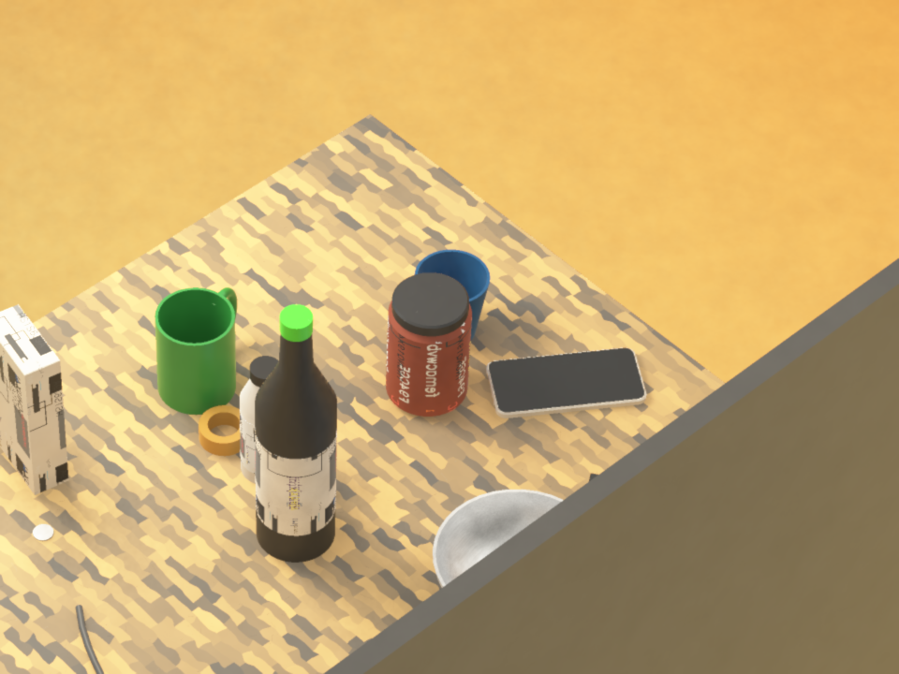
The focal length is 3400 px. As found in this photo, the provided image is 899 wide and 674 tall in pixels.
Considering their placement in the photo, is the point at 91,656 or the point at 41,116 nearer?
the point at 91,656

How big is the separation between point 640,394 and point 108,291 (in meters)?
0.554

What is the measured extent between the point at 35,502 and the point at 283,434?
309 mm

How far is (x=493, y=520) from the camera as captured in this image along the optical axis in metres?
3.249

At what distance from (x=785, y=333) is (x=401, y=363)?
145.1 cm

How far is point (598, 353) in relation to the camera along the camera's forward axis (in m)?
3.425

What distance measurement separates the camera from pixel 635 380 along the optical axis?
3.401 metres

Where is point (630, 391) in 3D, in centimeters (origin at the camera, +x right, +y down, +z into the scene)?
(18.1, 5.5, 339.1)

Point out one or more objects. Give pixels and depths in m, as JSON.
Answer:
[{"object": "box", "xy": [31, 403], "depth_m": 3.188}, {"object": "coin", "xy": [43, 533], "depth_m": 3.248}]

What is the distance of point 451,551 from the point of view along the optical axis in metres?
3.222

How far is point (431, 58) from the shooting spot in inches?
198.23

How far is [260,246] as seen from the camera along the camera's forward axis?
138.67 inches

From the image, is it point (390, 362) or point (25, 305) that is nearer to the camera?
point (390, 362)

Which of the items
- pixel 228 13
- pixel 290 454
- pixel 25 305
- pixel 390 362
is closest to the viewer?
pixel 290 454

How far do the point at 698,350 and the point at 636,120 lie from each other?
461 mm

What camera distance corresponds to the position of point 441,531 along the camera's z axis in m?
3.205

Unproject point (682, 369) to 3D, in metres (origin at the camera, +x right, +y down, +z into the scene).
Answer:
(0.234, 0.033, 3.425)

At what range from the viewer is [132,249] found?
474.4 cm
